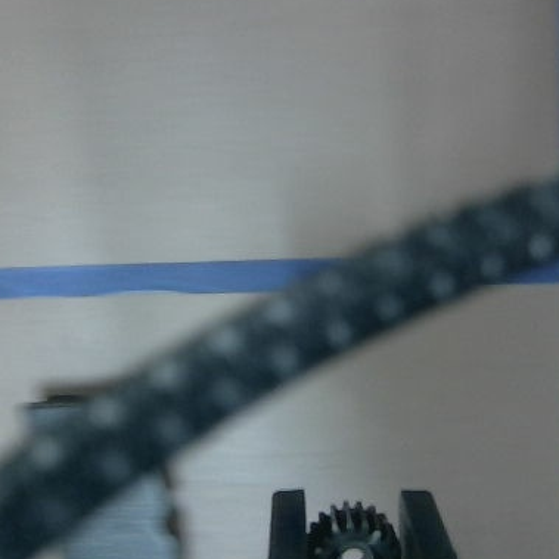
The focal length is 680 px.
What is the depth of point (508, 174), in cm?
19.4
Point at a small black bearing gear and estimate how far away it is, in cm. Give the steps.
Location: (351, 542)
Endpoints: (310, 557), (400, 557)
Span in the image = 400 - 310 = 90 px
Physical span ~ 1.7 cm
Distance = focal length * physical span / span in the image = 680 * 1.7 / 90 = 12.8 cm
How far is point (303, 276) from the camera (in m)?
0.21
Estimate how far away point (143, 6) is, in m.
0.19
